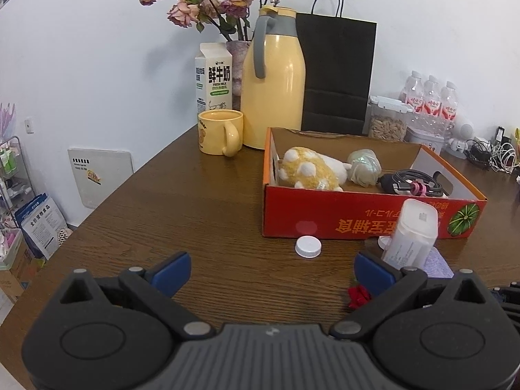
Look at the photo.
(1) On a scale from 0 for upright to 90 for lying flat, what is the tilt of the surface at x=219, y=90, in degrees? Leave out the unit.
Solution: 0
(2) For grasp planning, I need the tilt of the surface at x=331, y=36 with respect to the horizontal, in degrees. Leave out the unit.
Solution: 87
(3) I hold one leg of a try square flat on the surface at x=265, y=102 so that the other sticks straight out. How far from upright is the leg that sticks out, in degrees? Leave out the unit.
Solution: 90
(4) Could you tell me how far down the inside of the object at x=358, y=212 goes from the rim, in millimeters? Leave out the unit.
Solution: 71
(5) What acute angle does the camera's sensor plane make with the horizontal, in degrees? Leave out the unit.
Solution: 58
